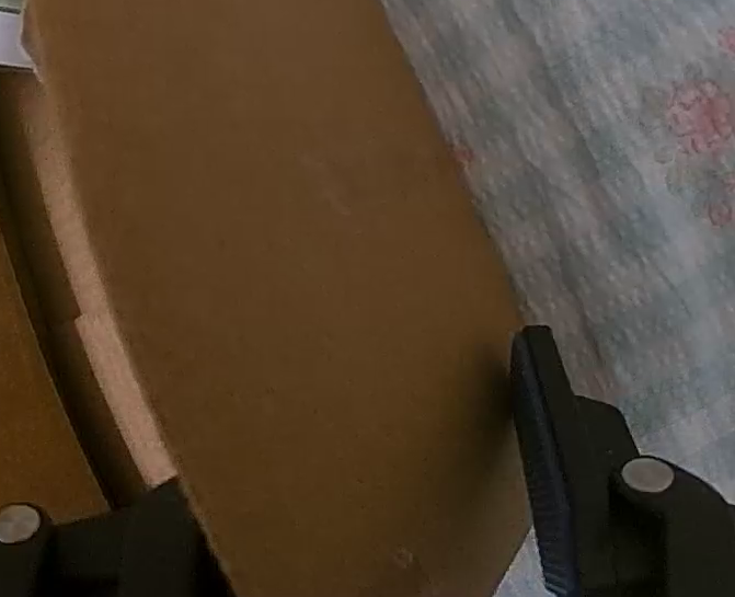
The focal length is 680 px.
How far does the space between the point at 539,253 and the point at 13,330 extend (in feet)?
1.258

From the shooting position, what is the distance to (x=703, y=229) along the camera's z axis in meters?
0.275

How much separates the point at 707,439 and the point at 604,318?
0.079 meters

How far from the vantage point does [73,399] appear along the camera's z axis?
1.568 feet

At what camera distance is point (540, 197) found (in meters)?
0.310

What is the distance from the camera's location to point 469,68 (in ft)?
1.037

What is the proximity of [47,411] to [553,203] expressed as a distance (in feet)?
1.265

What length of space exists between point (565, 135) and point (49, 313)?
0.393 m

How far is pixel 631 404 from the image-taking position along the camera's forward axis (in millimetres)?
305

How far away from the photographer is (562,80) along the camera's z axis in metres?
0.293

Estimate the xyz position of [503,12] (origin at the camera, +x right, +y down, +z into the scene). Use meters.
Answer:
(0.065, -0.137, 0.301)

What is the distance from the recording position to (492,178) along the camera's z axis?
1.050ft

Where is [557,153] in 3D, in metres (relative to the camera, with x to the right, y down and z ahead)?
(0.089, -0.066, 0.302)

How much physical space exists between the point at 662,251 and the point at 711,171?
4.3 centimetres

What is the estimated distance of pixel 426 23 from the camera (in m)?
0.323

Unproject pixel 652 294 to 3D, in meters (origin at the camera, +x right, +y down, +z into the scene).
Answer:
(0.130, 0.001, 0.292)

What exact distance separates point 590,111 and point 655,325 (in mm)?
105

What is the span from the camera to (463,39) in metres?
0.315
